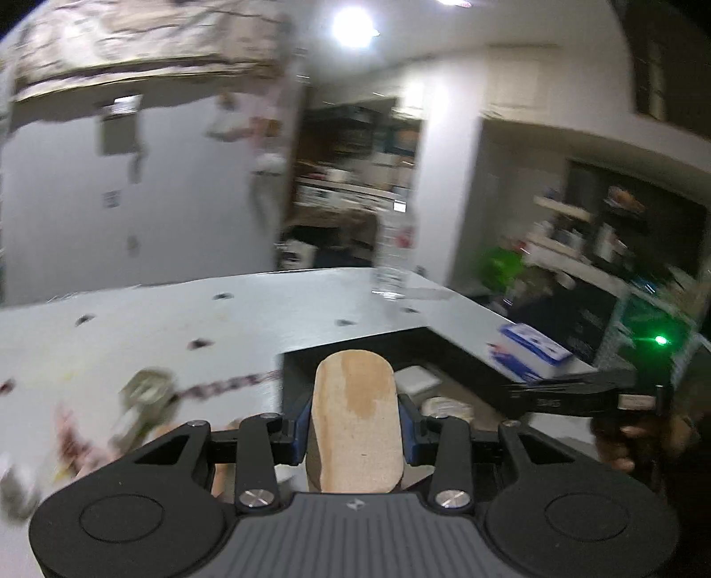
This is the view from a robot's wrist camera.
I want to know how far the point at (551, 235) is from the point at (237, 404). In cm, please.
172.1 cm
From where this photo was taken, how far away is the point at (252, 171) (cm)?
110.5 cm
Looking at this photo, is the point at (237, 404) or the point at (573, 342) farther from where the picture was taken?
the point at (573, 342)
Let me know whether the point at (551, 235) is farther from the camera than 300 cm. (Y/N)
N
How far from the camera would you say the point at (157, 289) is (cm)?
54.8 cm
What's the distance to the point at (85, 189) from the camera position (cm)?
76.7 cm
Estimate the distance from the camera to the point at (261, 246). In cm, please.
127.3 cm
